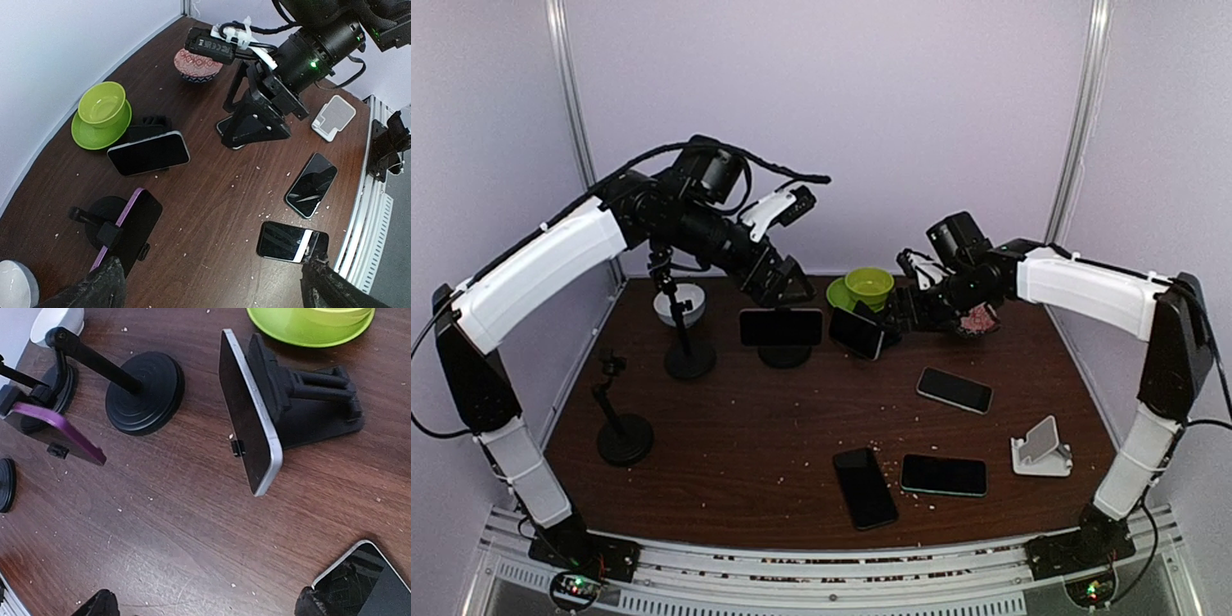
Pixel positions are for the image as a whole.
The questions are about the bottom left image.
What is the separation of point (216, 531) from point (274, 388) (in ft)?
0.503

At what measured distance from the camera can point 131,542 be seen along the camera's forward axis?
29.0cm

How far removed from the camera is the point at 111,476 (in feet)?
1.039

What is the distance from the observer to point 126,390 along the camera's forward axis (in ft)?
0.957

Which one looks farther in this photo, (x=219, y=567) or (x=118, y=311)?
(x=118, y=311)

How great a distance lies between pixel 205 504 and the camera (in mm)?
265

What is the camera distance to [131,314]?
362 mm

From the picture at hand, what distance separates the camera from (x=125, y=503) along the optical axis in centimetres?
30.2

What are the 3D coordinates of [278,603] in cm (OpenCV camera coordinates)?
(7.0, 13.7, 22.1)

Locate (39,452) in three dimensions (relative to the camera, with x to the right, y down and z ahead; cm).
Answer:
(-28.5, -1.7, 38.9)

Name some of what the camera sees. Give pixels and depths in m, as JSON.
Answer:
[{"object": "leaning phone", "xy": [250, 409], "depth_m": 0.186}, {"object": "black wedge stand", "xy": [313, 397], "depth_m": 0.188}]

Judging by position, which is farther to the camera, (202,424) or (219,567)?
(202,424)

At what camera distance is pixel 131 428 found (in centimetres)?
29.9

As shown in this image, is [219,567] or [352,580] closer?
[352,580]

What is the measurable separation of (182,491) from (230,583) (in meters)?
0.108

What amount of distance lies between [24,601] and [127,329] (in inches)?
20.36

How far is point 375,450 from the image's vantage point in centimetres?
21.2

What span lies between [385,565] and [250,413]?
0.181 meters
